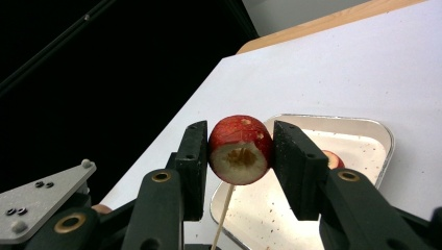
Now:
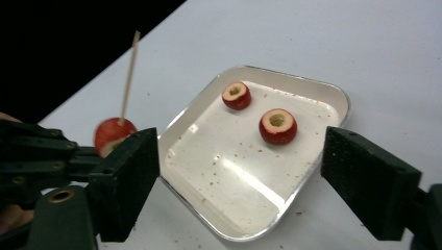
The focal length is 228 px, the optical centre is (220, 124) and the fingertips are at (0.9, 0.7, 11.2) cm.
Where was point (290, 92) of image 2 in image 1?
[330, 131]
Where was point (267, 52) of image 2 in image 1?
[299, 97]
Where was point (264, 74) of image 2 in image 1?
[301, 119]
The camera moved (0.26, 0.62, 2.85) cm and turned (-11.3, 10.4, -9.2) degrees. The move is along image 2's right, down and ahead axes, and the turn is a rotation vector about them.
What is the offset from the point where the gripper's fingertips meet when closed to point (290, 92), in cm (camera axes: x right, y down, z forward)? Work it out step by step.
In image 1: (330, 131)
Lens distortion: small
Corrected for the turn = (330, 131) rotated by (11.3, -10.4, 9.2) degrees = (284, 100)
Disparity in y = 100 − 92 = 8 px, too small to triangulate
Depth ≈ 22.6 cm
Right of the camera = (x − centre x) × depth / focal length = (290 − 220) × 22.6 / 228 = 6.9 cm
Down from the camera = (y − centre y) × depth / focal length = (92 − 124) × 22.6 / 228 = -3.2 cm
From the fingertips = (right, down, depth) − fingertips = (6.9, -3.2, 22.6) − (0.9, 0.7, 11.2) = (6.0, -3.9, 11.4) cm
Between the fingers? no
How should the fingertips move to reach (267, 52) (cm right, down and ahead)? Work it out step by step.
In image 1: (299, 97)
Lens distortion: small, but the shift is too small to rely on once the turn is undone
Depth ≈ 29.0 cm
Right of the camera = (x − centre x) × depth / focal length = (267 − 220) × 29.0 / 228 = 6.0 cm
Down from the camera = (y − centre y) × depth / focal length = (52 − 124) × 29.0 / 228 = -9.2 cm
From the fingertips = (right, down, depth) − fingertips = (6.0, -9.2, 29.0) − (0.9, 0.7, 11.2) = (5.1, -9.9, 17.8) cm
Between the fingers? no
